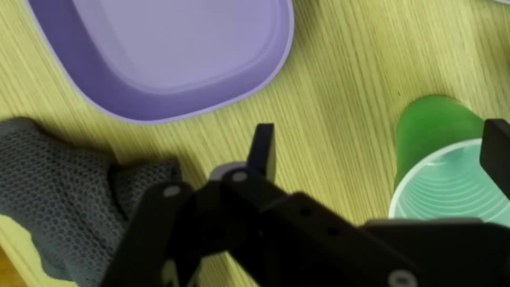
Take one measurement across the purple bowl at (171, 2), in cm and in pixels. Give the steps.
Physical size ≈ 18.4 cm
Opposite edges: (34, 15), (292, 15)
Apparent size = 292 - 34 = 258 px
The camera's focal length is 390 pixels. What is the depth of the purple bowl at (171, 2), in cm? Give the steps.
Distance = focal length · physical size / apparent size = 390 · 18.4 / 258 = 27.8 cm
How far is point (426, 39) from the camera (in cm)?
27.9
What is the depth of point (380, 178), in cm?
31.4
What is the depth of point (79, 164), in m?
0.294
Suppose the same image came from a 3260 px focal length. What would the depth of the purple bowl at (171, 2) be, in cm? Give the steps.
Distance = focal length · physical size / apparent size = 3260 · 18.4 / 258 = 232.5 cm
